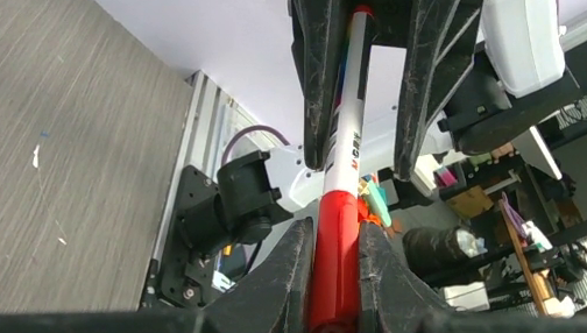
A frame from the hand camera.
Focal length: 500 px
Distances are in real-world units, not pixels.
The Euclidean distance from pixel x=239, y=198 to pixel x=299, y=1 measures 40.3 centimetres.
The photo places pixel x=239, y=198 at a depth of 55.2 centimetres.
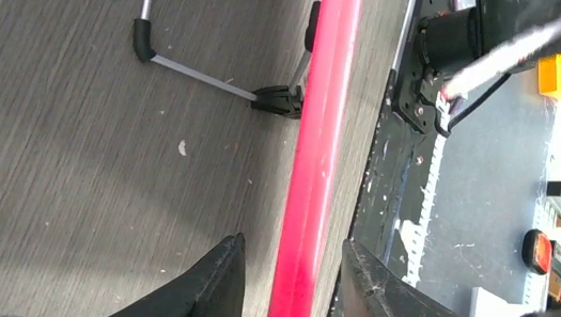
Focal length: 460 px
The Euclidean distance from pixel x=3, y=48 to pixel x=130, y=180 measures 9.7 centimetres.
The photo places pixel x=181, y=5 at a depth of 32.3 centimetres.
